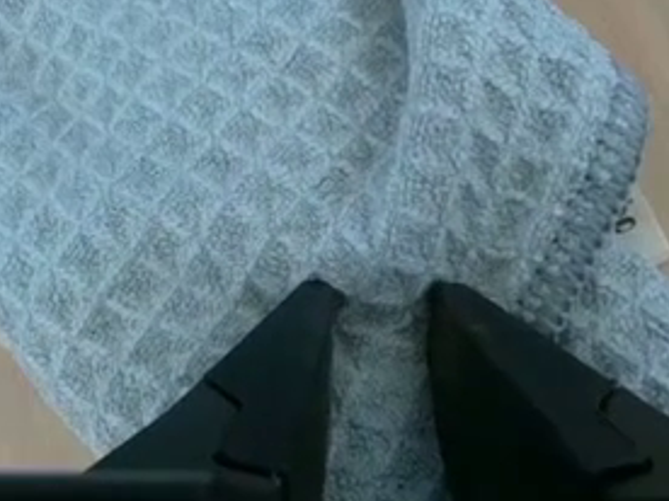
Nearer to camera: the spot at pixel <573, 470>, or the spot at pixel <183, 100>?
the spot at pixel <573, 470>
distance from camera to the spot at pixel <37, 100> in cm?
It's roughly 12.7cm from the lens.
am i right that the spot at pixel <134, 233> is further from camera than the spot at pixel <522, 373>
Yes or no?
Yes
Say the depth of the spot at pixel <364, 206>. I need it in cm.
About 11.0cm.
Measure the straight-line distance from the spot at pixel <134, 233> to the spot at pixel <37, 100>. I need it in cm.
~3.1cm
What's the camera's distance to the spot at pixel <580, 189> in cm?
Close to 10.9cm.
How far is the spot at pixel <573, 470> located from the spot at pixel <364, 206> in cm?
roughly 5.4cm
